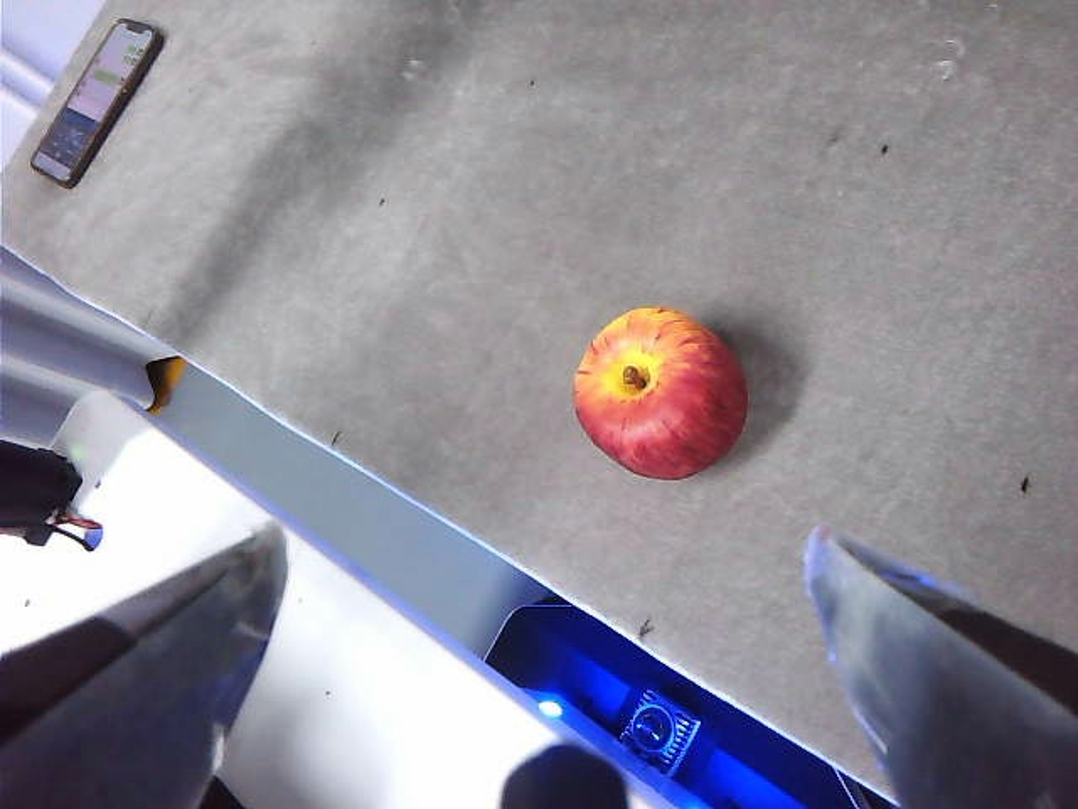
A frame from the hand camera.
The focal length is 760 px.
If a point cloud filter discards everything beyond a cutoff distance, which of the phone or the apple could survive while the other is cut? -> the apple
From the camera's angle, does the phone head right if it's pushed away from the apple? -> no
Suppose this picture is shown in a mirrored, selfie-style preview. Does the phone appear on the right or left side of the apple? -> right
